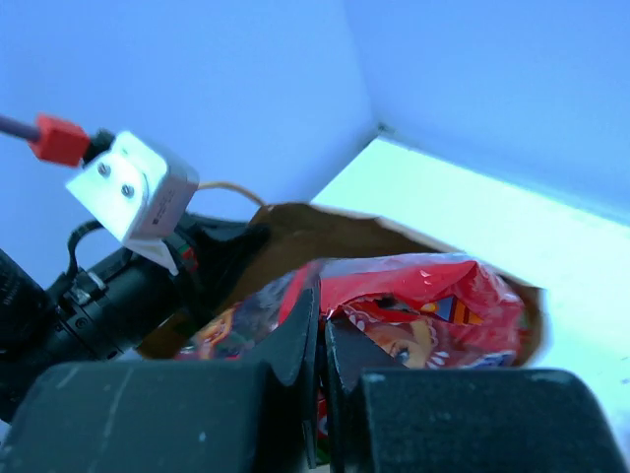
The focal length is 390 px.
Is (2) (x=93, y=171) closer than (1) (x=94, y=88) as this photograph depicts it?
Yes

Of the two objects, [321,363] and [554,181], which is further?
[554,181]

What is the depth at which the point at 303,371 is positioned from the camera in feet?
0.24

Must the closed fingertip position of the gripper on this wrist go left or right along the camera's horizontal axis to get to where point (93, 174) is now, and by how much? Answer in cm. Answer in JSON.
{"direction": "left", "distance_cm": 10.6}

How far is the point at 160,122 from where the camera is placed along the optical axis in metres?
0.57

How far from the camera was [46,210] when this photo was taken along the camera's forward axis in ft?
1.71

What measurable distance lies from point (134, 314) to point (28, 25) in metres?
0.41

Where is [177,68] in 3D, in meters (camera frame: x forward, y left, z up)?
(0.549, 0.208, 0.249)

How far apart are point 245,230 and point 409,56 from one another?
1.760 feet

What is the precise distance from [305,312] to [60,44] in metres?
0.52

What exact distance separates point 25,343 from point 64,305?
0.03m

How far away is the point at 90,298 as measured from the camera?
21.6 cm

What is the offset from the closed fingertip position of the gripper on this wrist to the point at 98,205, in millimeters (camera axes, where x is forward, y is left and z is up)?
(29, 102, 35)

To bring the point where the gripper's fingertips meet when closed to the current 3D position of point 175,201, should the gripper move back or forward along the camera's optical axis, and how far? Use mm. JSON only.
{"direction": "forward", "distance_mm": 39}

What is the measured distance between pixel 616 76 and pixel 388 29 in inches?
14.08

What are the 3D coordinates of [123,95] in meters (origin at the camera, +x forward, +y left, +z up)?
(0.519, 0.270, 0.200)

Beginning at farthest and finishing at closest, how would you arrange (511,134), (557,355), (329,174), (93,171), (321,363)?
(329,174), (511,134), (557,355), (93,171), (321,363)

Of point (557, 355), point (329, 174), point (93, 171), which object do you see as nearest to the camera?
point (93, 171)

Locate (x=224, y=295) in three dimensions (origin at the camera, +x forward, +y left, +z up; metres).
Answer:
(0.288, 0.073, -0.039)

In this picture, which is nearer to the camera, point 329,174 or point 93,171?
point 93,171

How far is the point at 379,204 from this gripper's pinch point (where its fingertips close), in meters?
0.58

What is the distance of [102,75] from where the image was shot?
0.49m

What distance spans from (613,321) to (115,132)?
69.6cm

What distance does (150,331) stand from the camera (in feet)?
0.79

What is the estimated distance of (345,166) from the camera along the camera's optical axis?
0.86 metres

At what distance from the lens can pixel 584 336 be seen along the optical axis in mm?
473

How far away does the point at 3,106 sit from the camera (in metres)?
0.44
